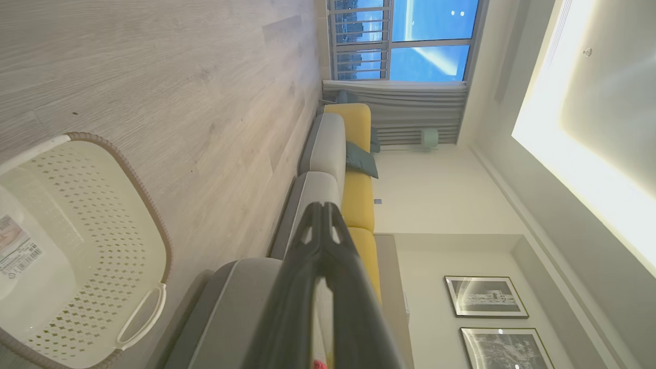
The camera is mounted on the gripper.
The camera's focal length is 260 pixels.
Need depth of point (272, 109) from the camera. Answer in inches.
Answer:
61.4
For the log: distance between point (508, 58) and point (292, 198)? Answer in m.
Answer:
3.366
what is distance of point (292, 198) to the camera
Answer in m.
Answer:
1.792
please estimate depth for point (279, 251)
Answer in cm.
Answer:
142.0
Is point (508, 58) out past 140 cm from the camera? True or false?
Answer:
true
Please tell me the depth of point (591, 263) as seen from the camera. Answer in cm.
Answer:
199.3
